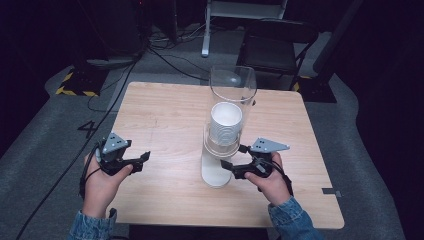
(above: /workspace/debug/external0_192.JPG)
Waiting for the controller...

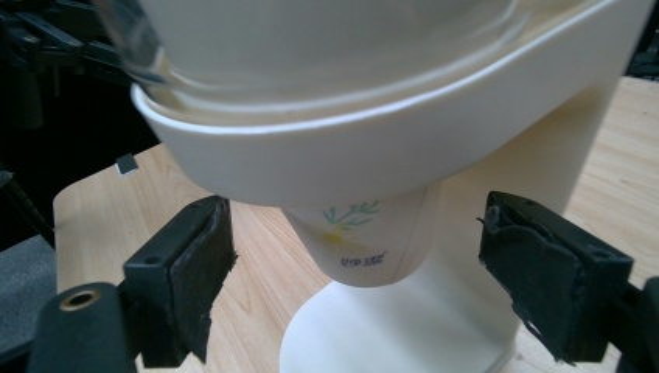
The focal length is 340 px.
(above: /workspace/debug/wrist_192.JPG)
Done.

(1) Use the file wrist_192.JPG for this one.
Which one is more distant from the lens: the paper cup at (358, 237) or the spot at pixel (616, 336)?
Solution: The paper cup at (358, 237)
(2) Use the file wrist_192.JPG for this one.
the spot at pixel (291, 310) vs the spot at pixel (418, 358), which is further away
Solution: The spot at pixel (291, 310)
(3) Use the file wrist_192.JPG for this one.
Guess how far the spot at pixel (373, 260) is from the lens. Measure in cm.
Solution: Roughly 10.9 cm
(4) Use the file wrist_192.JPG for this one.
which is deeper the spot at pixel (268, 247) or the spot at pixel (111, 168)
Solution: The spot at pixel (111, 168)
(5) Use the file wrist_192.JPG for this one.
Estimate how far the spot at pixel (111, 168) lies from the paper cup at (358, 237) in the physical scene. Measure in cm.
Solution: Roughly 44.7 cm
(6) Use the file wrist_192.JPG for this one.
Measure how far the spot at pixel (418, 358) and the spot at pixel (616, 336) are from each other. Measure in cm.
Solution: Roughly 14.3 cm
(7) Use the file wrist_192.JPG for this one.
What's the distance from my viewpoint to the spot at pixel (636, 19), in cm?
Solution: Roughly 7.6 cm
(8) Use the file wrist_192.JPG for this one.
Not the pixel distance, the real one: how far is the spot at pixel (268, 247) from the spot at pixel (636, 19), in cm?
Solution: Roughly 25.6 cm
